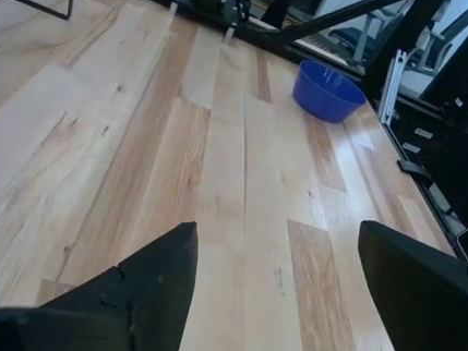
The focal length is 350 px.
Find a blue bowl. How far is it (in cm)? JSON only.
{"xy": [328, 96], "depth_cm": 52.2}
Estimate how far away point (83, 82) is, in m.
0.362
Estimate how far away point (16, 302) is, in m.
0.189
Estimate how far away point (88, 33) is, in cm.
44.2
